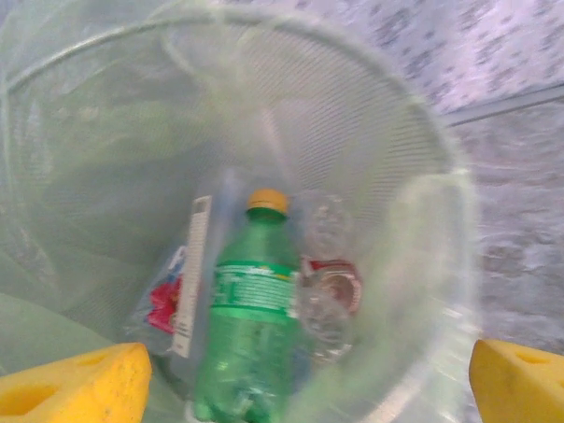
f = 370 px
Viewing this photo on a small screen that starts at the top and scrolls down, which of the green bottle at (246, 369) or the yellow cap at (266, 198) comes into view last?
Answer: The green bottle.
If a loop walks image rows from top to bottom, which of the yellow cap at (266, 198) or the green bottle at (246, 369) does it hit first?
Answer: The yellow cap.
